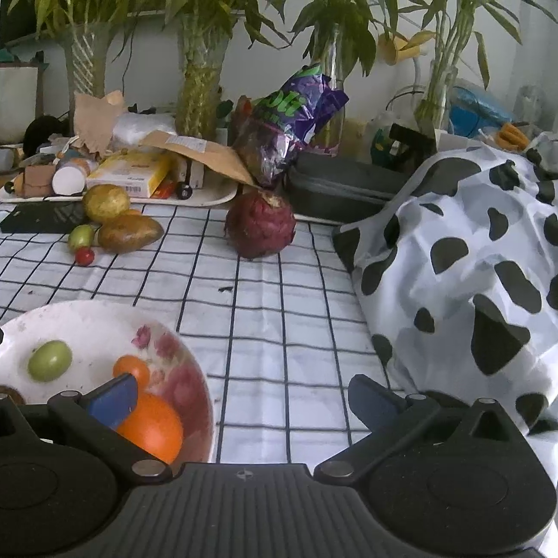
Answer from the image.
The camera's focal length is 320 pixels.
Which would need the smaller protective sleeve, the green fruit located at (51, 359) or the large wrinkled dark-red fruit located at (261, 221)?
the green fruit
From the camera's view, a person staring at the green fruit located at (51, 359) hears 'look at the small orange fruit located at (141, 368)'. Which way do they turn, right or left?
right
If the large wrinkled dark-red fruit located at (261, 221) were pushed straight toward the green fruit located at (51, 359), which way would it move from the camera's view, left or right?
left
